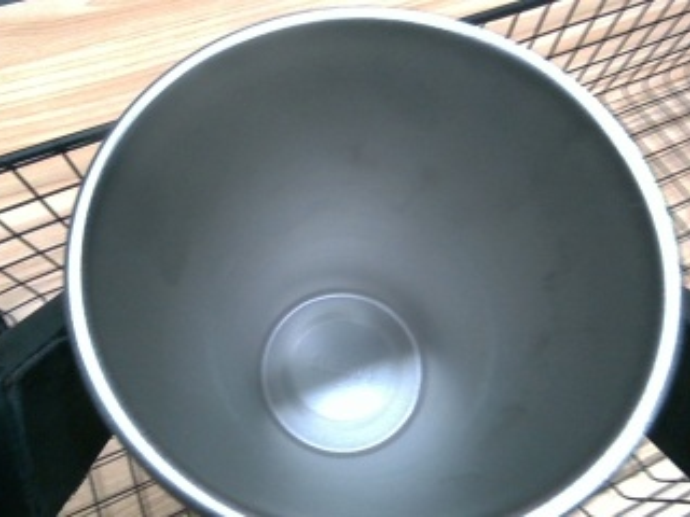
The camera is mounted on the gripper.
depth to the surface at column 132, row 63 (centimetres)	22.7
estimated depth of the surface at column 544, row 416 (centimetres)	7.0
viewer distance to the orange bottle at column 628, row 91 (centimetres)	Not in frame
